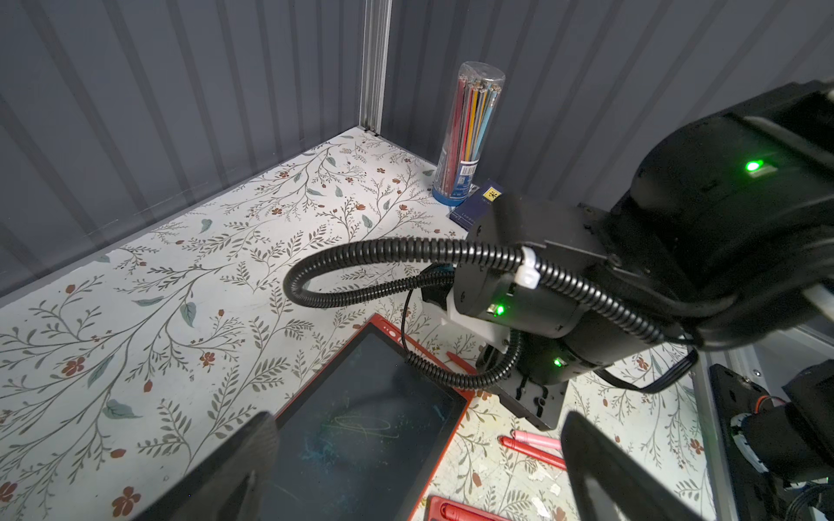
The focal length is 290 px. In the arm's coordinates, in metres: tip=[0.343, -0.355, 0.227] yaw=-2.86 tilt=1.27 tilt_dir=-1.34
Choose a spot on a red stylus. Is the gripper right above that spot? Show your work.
Red stylus: pixel (508, 442)
Going straight down, the gripper lands at: (376, 516)
Gap right in the picture: about 0.127 m
Gap up in the picture: about 0.058 m
Picture right, in the arm's axes = (cos(yaw), sin(yaw)) = (cos(-2.86), sin(-2.86)) = (-0.961, -0.278)
Picture up, in the arm's axes = (-sin(yaw), cos(yaw)) = (0.278, -0.961)
Move = gap right * picture right + gap up * picture up = 0.127 * (-0.961, -0.278) + 0.058 * (0.278, -0.961) = (-0.106, -0.091) m
Target = tip + move = (0.343, -0.355) + (-0.106, -0.091) = (0.237, -0.446) m
Length of the move = sqrt((-0.106)^2 + (-0.091)^2) = 0.140 m
Lined up (within 0.02 m)? 0.140 >= 0.02, so no
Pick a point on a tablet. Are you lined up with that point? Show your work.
Tablet: pixel (369, 424)
Going straight down, the gripper lands at: (376, 516)
Gap right in the picture: about -0.013 m
Gap up in the picture: about 0.064 m
Picture right, in the arm's axes = (cos(yaw), sin(yaw)) = (cos(-2.86), sin(-2.86)) = (-0.961, -0.278)
Picture up, in the arm's axes = (-sin(yaw), cos(yaw)) = (0.278, -0.961)
Move = gap right * picture right + gap up * picture up = -0.013 * (-0.961, -0.278) + 0.064 * (0.278, -0.961) = (0.030, -0.058) m
Target = tip + move = (0.343, -0.355) + (0.030, -0.058) = (0.373, -0.413) m
Length of the move = sqrt(0.030^2 + (-0.058)^2) = 0.065 m
Lined up (within 0.02 m)? 0.065 >= 0.02, so no
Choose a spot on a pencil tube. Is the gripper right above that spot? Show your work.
Pencil tube: pixel (476, 91)
Going straight down, the gripper lands at: (376, 516)
Gap right in the picture: about 0.086 m
Gap up in the picture: about 0.417 m
Picture right, in the arm's axes = (cos(yaw), sin(yaw)) = (cos(-2.86), sin(-2.86)) = (-0.961, -0.278)
Picture up, in the arm's axes = (-sin(yaw), cos(yaw)) = (0.278, -0.961)
Move = gap right * picture right + gap up * picture up = 0.086 * (-0.961, -0.278) + 0.417 * (0.278, -0.961) = (0.033, -0.425) m
Target = tip + move = (0.343, -0.355) + (0.033, -0.425) = (0.376, -0.780) m
Length of the move = sqrt(0.033^2 + (-0.425)^2) = 0.426 m
Lined up (within 0.02 m)? 0.426 >= 0.02, so no
